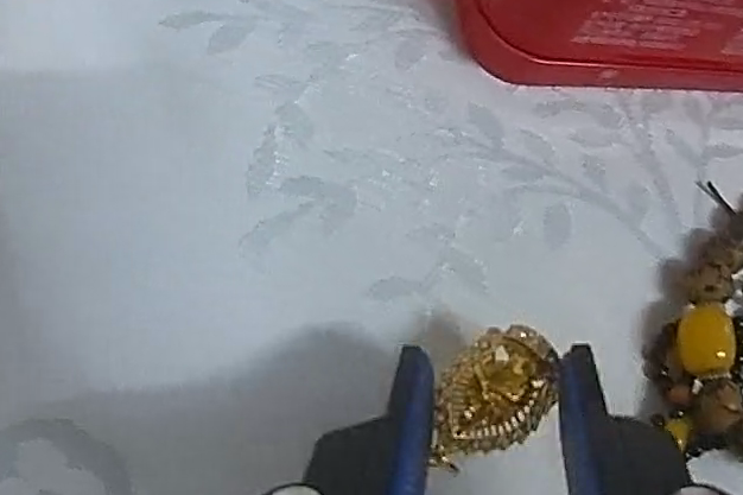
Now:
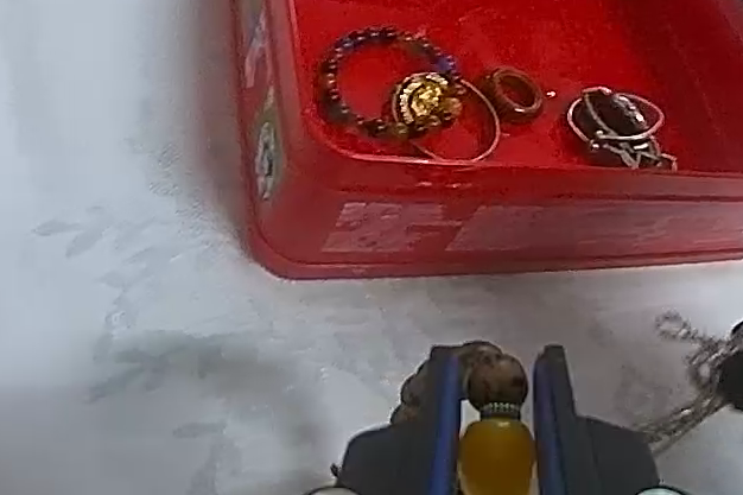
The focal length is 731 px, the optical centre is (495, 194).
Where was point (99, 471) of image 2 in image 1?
[254, 353]
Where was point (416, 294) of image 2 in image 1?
[672, 112]
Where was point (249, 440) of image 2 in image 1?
[467, 303]
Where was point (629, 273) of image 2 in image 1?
out of view
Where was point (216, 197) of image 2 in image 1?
out of view
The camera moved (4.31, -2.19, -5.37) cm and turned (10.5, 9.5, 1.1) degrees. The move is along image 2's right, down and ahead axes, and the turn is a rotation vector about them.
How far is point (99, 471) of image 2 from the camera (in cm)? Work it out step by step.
Match in image 1: (254, 353)
Lens distortion: too large to triangulate
Depth by eye ≈ 17.0 cm
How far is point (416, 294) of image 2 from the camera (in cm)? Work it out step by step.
Match in image 1: (672, 112)
Lens distortion: small
With the camera's turn undone = (672, 112) rotated by (-10.5, -9.5, -1.1) degrees = (547, 245)
Disparity in x = 547 - 416 = 131 px
Pixels from centre = 547 - 495 = 52 px
Depth = (focal length × move right - pixels from centre × move ahead) / disparity = (731 × 4.31 - 52 × (-5.37)) / 131 = (3150.61 - (-279.24)) / 131 = 3429.85 / 131 = 26.2 cm
